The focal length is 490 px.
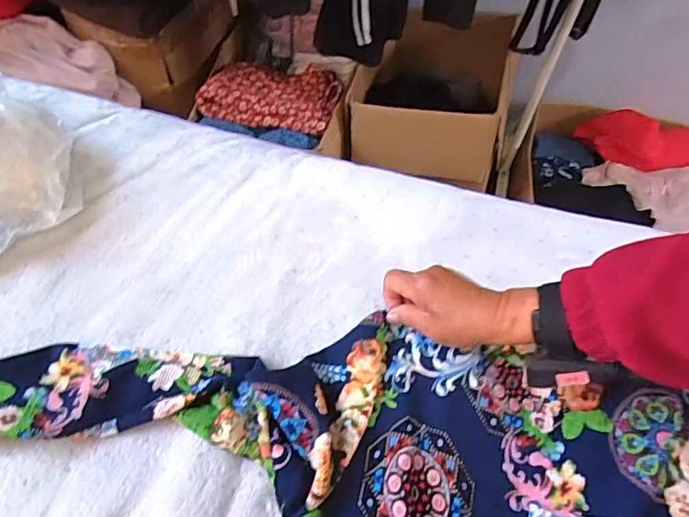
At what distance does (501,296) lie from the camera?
43.5cm

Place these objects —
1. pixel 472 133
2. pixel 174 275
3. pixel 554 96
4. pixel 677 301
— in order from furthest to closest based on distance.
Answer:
pixel 554 96, pixel 472 133, pixel 174 275, pixel 677 301

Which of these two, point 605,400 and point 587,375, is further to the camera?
point 605,400

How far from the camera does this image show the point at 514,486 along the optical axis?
1.392ft

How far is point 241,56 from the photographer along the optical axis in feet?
3.820

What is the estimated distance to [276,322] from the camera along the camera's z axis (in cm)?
50.4

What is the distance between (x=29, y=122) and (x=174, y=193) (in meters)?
0.169

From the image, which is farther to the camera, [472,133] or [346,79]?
[346,79]

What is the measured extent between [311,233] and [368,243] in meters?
0.067

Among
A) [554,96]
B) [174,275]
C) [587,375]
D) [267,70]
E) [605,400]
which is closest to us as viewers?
[587,375]

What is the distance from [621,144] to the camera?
4.102 feet

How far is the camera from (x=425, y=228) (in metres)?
0.585

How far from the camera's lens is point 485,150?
3.319 feet

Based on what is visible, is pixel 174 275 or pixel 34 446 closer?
pixel 34 446

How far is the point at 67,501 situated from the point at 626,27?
133.7 centimetres

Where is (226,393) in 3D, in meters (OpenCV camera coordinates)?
(-0.106, 0.121, 0.431)

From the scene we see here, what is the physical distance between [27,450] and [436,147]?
861 millimetres

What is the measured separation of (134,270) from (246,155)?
0.210m

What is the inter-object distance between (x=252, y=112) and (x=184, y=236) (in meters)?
0.513

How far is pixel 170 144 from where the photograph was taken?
24.88 inches

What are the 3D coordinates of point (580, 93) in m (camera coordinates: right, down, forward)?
(0.596, -0.417, 1.278)

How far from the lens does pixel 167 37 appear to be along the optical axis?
0.979m

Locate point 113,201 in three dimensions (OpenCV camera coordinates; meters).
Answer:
(-0.273, -0.068, 0.571)
